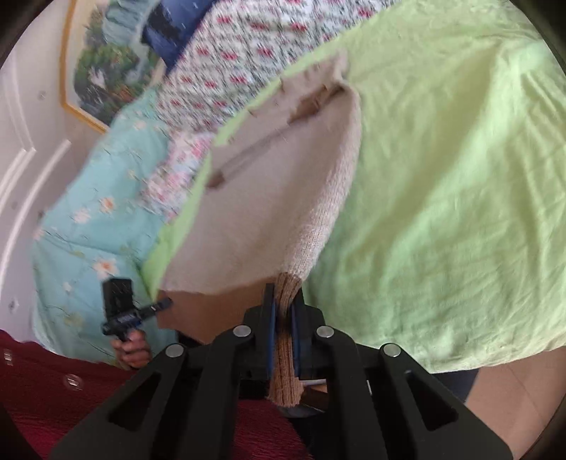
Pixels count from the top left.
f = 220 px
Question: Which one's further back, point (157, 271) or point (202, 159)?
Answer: Point (202, 159) is further away.

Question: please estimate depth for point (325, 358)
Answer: I'd say 70 mm.

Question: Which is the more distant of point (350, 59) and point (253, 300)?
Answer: point (350, 59)

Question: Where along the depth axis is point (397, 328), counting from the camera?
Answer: Point (397, 328) sits about 93 mm away.

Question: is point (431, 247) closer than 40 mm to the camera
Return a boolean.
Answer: False

